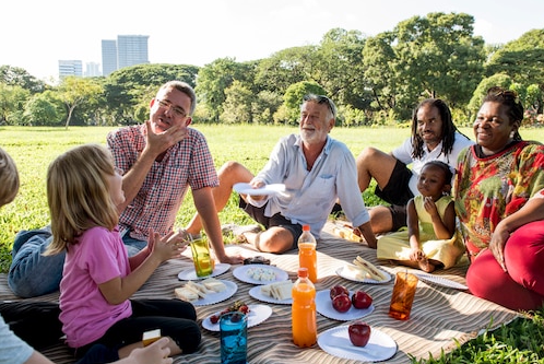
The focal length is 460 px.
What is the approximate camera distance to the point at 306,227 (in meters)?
3.23

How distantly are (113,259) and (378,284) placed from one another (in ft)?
6.69

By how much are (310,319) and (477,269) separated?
1.43 m

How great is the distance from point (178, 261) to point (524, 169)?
2817 millimetres

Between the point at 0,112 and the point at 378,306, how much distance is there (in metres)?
52.7

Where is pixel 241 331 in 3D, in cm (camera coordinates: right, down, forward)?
(-15, 74, 227)

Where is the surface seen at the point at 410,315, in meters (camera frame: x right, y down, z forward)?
(0.91, 0.87, 2.95)

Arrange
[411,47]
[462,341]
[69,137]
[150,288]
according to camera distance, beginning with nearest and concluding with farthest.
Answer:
[462,341] → [150,288] → [69,137] → [411,47]

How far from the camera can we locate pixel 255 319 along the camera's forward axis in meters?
2.75

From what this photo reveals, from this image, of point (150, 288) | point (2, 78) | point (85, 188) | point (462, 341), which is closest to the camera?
point (85, 188)

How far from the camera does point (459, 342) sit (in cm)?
259

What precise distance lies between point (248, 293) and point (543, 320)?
75.8 inches

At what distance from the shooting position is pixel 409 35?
4224 cm

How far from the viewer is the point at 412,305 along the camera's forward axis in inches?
122

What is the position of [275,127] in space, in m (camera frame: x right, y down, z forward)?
(0.26, -3.52, 29.52)

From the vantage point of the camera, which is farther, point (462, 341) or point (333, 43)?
point (333, 43)

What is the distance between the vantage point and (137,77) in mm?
67044

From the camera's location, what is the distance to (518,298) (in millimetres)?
2994

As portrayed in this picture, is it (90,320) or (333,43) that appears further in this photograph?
(333,43)

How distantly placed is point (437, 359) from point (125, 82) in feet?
224

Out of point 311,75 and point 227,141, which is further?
point 311,75

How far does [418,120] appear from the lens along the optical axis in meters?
4.39

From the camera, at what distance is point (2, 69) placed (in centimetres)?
6278
